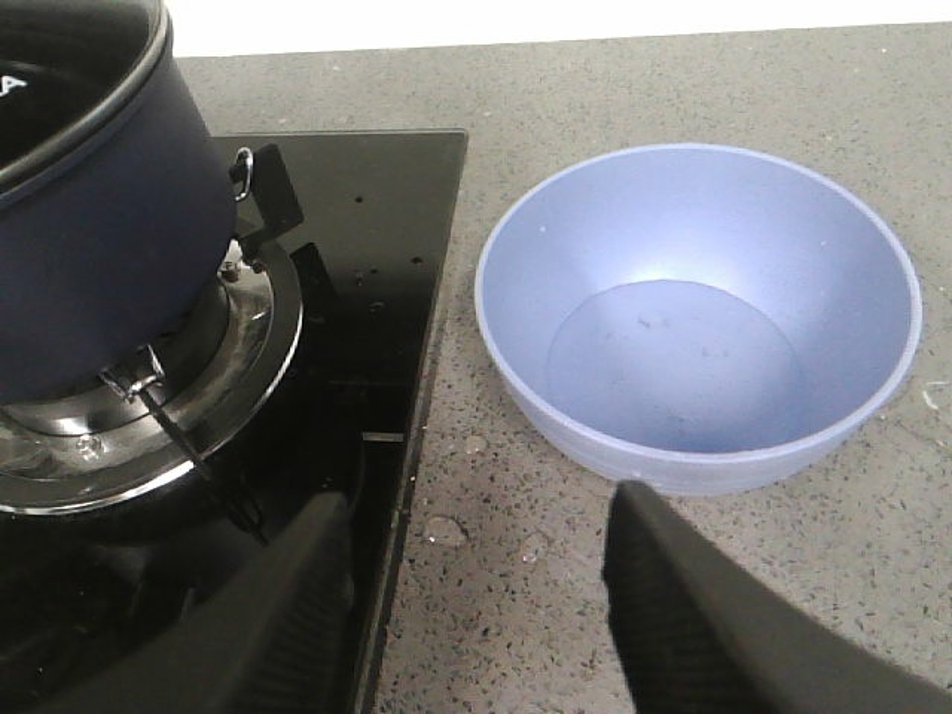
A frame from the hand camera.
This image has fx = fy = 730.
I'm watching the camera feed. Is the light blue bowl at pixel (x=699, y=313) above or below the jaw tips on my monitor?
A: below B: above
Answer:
B
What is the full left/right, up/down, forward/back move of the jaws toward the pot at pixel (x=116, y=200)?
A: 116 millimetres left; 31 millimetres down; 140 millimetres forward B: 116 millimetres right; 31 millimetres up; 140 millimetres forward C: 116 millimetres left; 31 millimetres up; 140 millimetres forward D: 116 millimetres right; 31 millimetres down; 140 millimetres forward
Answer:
C
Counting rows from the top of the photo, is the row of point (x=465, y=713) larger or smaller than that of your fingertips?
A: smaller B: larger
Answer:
B
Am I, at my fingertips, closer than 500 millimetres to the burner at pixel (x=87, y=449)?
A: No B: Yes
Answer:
B
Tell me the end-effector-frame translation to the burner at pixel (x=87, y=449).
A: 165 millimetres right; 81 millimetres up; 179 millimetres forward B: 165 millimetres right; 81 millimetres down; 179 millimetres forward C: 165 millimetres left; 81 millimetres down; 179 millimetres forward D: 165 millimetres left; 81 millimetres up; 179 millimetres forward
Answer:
C
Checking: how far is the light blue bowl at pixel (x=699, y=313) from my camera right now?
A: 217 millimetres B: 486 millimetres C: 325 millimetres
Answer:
C
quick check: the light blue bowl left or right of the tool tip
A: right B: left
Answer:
A
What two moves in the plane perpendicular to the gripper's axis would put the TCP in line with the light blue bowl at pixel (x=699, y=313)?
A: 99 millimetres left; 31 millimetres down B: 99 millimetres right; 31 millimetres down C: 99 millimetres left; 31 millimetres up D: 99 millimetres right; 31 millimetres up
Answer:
B
